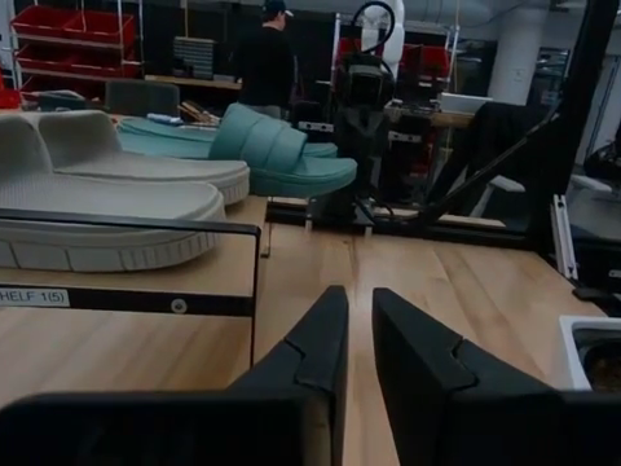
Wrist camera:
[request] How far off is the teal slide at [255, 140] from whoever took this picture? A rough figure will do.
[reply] Roughly 38 centimeters.
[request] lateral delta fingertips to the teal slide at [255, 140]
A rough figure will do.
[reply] Estimate: 7 centimeters to the left.
